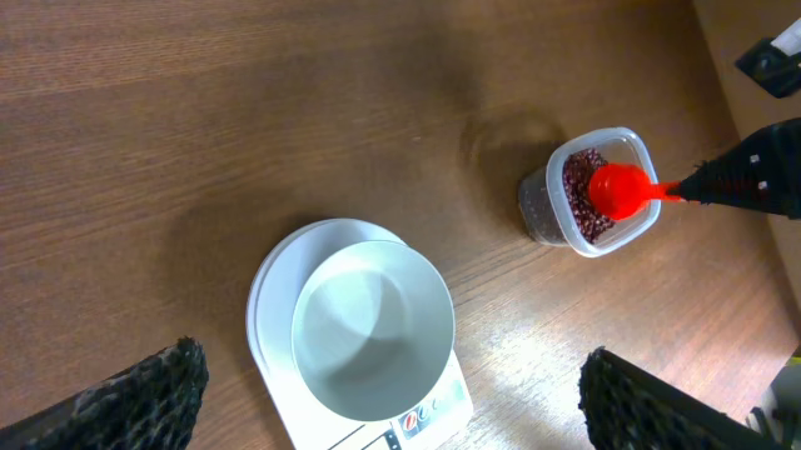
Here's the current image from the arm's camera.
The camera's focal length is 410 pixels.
[request] Does the scoop near [616, 188] appear somewhere other than right of the photo's centre?
[reply] no
[request] A hand reaching in from which edge of the photo is more likely to knock the scale near [278, 270], right or left?
[reply] left
